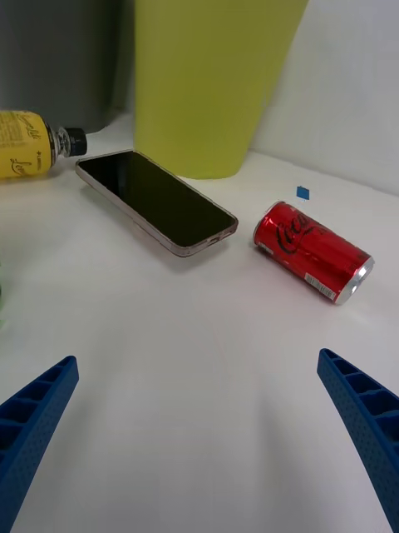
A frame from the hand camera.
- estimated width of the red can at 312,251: 5 cm
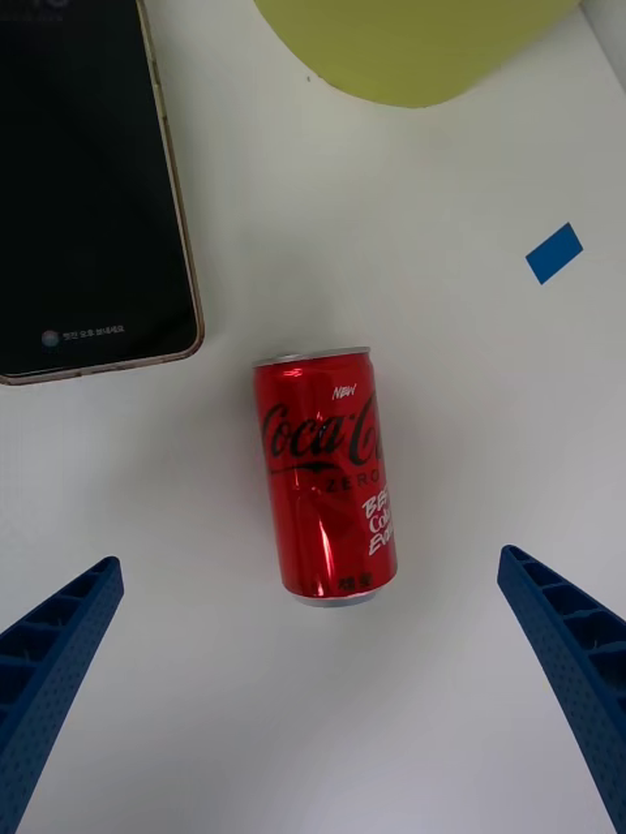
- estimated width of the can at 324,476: 5 cm
